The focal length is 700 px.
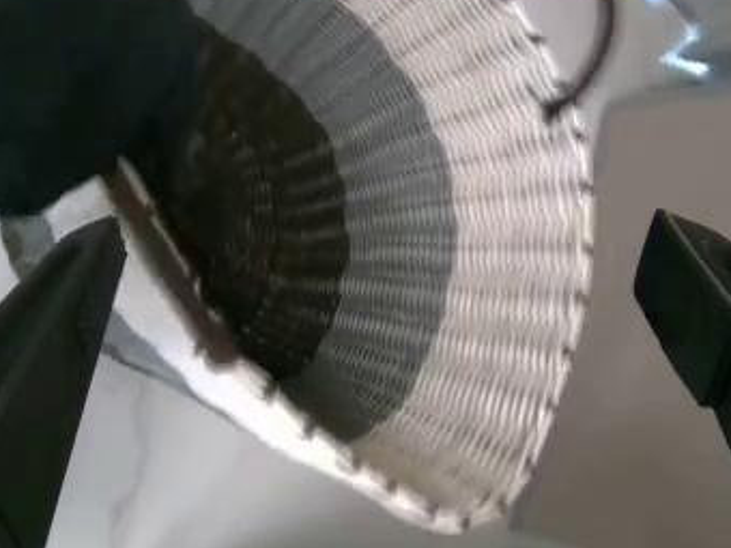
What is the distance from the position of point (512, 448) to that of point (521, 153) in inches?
8.86

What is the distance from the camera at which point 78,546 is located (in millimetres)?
726

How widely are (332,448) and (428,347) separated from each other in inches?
9.39

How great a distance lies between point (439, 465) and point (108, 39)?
1.264ft

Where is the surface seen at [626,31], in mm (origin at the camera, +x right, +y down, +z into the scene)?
(501, -469, 1340)

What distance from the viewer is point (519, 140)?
547 millimetres

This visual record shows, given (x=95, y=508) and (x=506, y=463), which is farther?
(x=95, y=508)

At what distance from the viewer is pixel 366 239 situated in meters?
0.710

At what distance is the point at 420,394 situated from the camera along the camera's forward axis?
60.3 cm

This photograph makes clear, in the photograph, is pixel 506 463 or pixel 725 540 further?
pixel 725 540

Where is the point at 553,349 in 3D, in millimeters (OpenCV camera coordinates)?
(138, 55, 523)

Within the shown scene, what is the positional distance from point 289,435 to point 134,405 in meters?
0.413

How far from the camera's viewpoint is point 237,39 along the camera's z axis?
2.186 ft

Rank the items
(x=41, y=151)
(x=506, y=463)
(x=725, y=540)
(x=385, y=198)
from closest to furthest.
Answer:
1. (x=41, y=151)
2. (x=506, y=463)
3. (x=385, y=198)
4. (x=725, y=540)

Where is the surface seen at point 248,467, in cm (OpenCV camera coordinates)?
(-14.4, 23.4, 84.3)

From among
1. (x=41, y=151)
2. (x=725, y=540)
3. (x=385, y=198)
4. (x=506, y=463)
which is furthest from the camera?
(x=725, y=540)

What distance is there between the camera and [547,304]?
0.538 meters

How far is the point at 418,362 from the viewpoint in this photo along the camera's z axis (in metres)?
0.622

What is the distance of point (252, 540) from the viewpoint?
0.845 m

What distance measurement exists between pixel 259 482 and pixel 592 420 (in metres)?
0.529

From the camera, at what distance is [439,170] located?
627 mm

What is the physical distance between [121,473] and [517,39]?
59.8 cm

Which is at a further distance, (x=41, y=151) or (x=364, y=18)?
(x=364, y=18)
